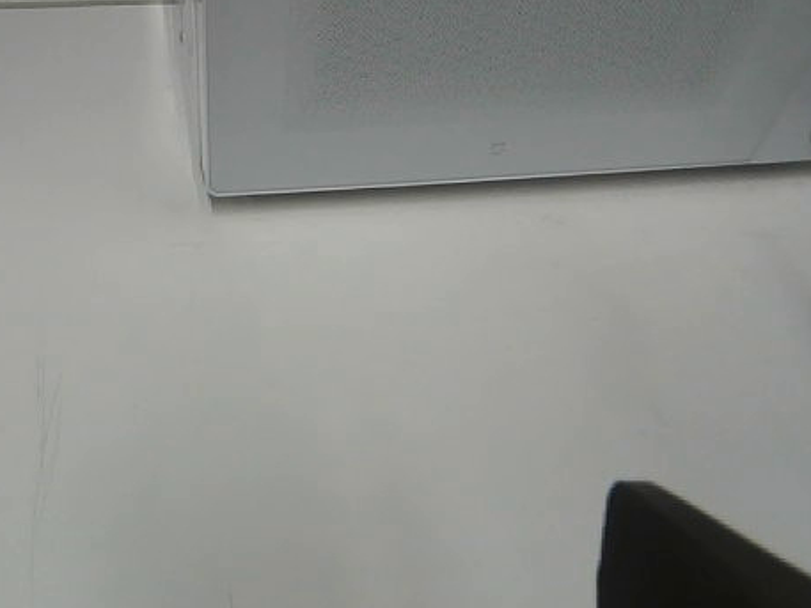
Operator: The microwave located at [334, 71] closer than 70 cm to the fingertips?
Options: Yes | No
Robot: Yes
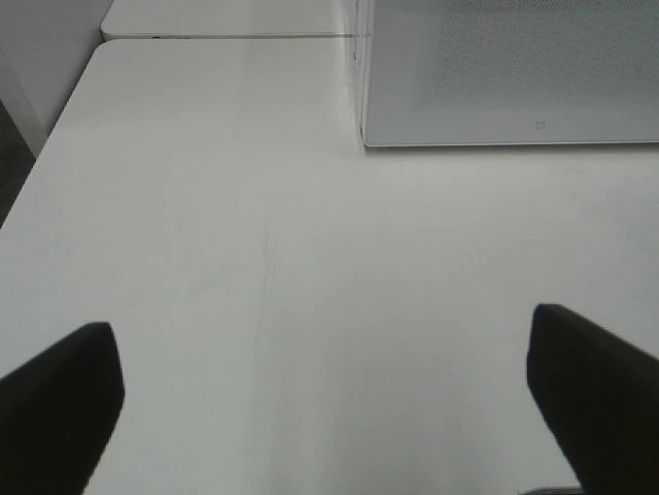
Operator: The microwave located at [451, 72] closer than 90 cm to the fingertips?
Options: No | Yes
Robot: Yes
